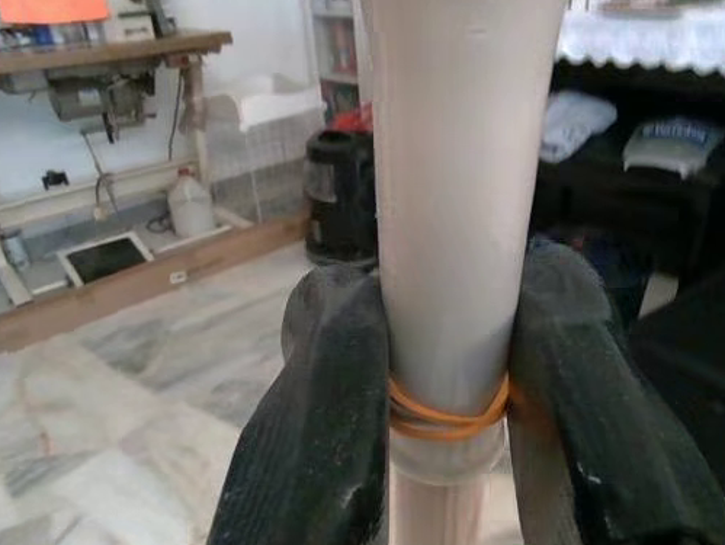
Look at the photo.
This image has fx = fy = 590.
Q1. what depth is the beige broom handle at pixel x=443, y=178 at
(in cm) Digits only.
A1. 7.0

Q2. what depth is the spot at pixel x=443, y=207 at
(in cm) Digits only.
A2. 7.3

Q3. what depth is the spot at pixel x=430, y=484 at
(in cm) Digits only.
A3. 10.1

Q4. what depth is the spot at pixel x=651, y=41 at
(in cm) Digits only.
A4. 122.4

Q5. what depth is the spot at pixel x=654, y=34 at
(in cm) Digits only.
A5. 121.7

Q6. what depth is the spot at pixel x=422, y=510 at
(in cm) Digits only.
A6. 10.9

